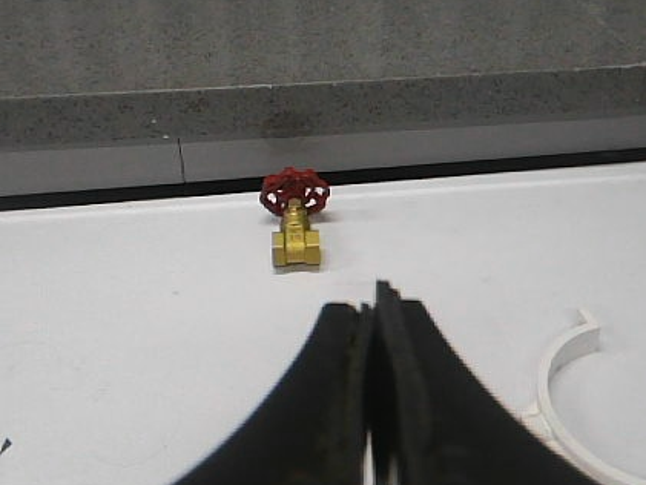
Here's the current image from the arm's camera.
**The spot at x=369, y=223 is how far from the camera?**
The camera is 0.577 m from the spot at x=369, y=223.

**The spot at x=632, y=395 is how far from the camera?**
The camera is 0.434 m from the spot at x=632, y=395.

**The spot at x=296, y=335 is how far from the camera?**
The camera is 0.486 m from the spot at x=296, y=335.

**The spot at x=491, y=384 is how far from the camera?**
The camera is 0.447 m from the spot at x=491, y=384.

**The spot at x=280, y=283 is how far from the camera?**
The camera is 0.527 m from the spot at x=280, y=283.

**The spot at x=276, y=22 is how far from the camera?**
The camera is 0.659 m from the spot at x=276, y=22.

